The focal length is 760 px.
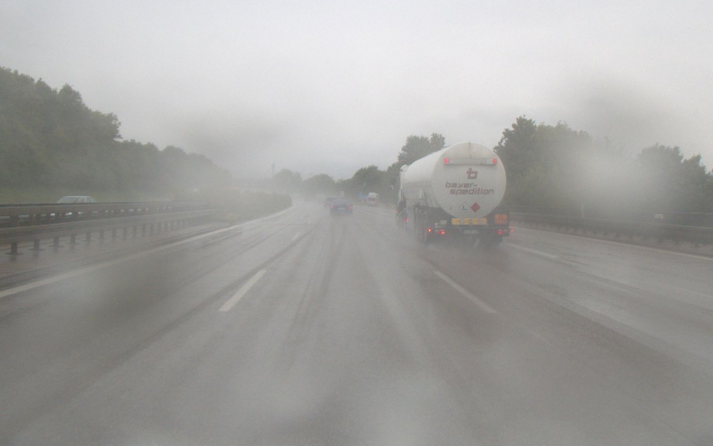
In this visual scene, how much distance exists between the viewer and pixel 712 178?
184ft

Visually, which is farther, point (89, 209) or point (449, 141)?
point (89, 209)

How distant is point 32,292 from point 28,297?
302 mm

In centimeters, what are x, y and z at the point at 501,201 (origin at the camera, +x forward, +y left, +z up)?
(2320, -443, 64)

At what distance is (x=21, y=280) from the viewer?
47.5 feet

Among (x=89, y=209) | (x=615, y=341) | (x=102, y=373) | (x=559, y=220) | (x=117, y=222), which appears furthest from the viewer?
(x=89, y=209)

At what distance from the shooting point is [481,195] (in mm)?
23201

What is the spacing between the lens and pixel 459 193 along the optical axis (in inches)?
912

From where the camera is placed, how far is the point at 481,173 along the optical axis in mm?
23089

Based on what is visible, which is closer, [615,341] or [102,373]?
[102,373]

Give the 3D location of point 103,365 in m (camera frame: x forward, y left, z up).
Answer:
(7.30, 2.41, -1.29)

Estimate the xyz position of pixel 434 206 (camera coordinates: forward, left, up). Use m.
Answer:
(23.26, -2.38, 0.48)

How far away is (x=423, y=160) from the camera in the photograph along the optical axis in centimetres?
2321

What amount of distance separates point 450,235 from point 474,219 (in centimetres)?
110

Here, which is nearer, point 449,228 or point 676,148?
point 449,228

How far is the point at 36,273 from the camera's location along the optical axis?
15.7 m

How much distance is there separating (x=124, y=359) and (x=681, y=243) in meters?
21.8

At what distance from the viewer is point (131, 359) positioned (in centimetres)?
755

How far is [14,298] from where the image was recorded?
12.4 metres

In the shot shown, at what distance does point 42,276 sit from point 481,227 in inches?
505

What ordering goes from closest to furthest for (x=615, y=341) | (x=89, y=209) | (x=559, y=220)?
(x=615, y=341)
(x=559, y=220)
(x=89, y=209)

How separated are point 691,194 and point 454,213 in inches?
1508

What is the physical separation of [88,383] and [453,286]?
57.4ft
